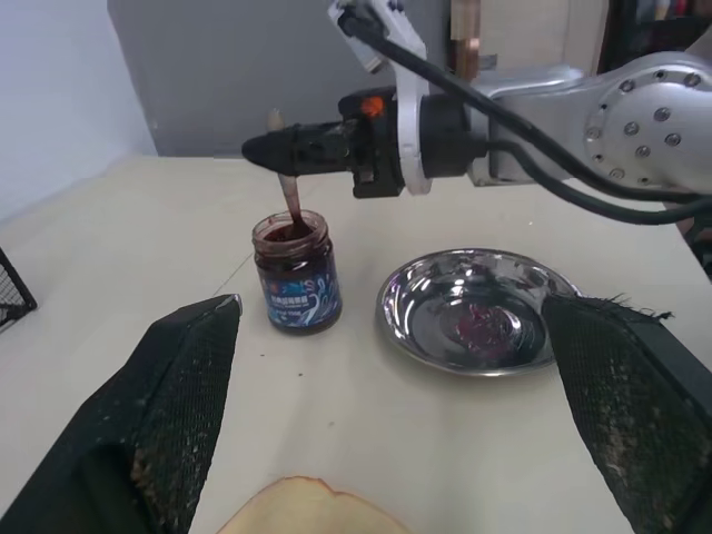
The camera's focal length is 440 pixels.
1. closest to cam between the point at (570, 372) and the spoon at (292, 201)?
The point at (570, 372)
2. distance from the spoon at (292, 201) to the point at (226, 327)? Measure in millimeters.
226 millimeters
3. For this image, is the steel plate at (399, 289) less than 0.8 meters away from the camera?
Yes
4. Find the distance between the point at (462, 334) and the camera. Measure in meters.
0.303 meters
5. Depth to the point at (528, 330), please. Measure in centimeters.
29.9 centimeters
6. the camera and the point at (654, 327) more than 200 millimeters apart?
No
